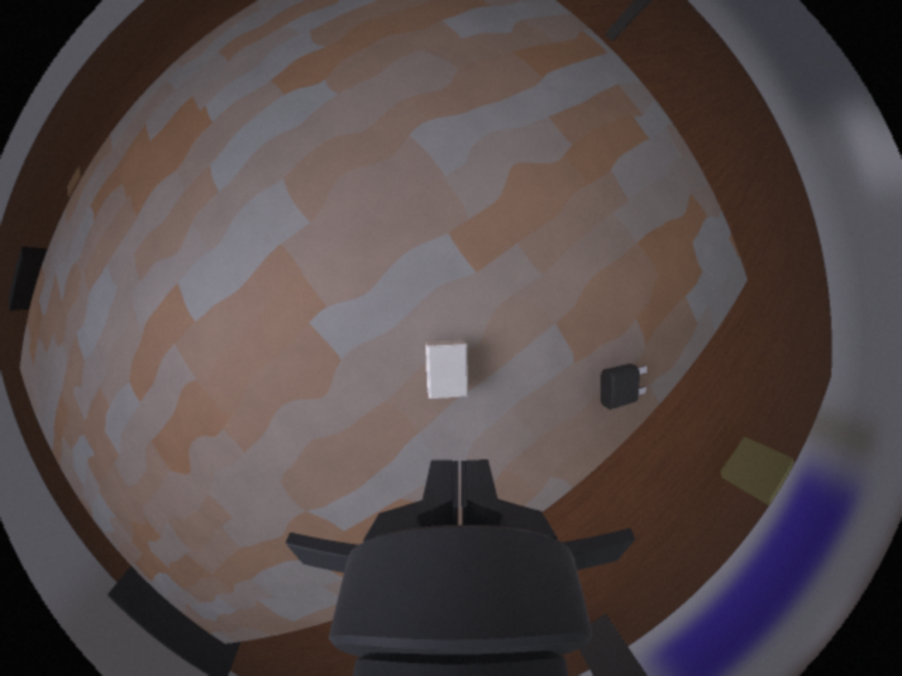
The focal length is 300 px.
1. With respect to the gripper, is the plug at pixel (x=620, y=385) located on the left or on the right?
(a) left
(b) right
b
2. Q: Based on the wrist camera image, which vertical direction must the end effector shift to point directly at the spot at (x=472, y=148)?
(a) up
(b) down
a
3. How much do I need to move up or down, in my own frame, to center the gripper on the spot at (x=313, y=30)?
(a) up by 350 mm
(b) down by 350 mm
a
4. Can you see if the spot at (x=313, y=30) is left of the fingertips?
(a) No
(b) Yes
b
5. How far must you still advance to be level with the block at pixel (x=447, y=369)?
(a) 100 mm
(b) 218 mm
a
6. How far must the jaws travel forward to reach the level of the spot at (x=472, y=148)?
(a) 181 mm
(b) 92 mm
a
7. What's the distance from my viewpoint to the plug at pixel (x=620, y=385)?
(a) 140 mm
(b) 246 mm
b
